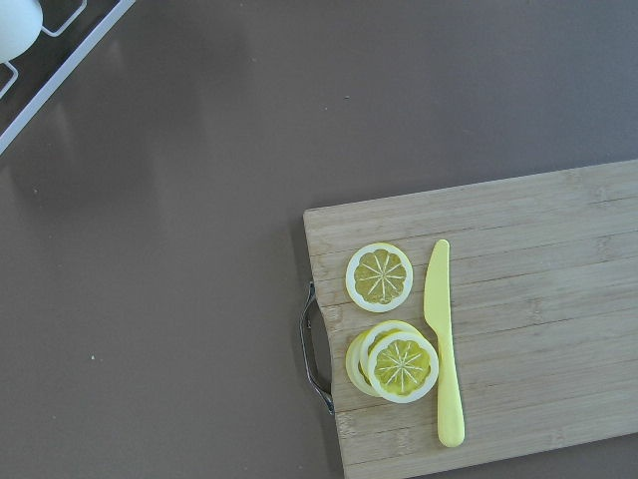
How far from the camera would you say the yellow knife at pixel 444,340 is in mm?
392
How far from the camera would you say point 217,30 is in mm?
420
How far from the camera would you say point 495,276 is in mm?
403
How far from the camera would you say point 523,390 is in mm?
397
